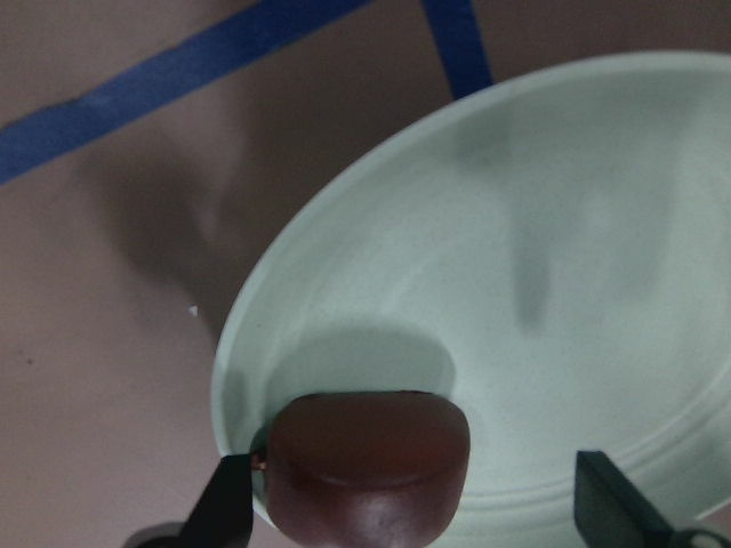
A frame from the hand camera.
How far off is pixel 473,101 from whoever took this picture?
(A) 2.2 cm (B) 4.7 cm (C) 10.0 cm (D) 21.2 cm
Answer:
C
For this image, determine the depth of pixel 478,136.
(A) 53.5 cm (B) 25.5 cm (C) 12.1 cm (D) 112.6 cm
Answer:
C
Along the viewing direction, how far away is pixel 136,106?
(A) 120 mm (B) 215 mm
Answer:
A
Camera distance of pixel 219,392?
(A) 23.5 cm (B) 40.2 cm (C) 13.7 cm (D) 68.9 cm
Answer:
C
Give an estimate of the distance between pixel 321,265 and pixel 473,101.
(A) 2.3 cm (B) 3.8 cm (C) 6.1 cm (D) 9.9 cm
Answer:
C
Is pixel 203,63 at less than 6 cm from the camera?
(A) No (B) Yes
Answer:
A
